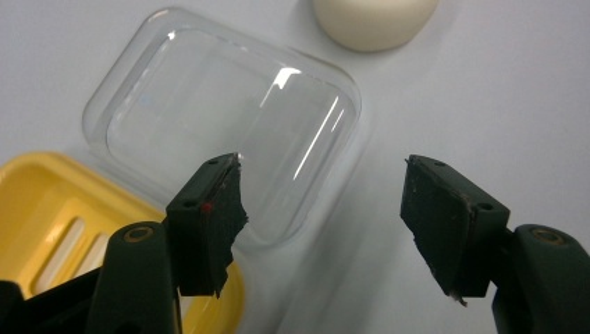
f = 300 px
Query: At which pixel can you see the yellow dish, and how far away, in cm?
Result: (63, 215), 15.5 centimetres
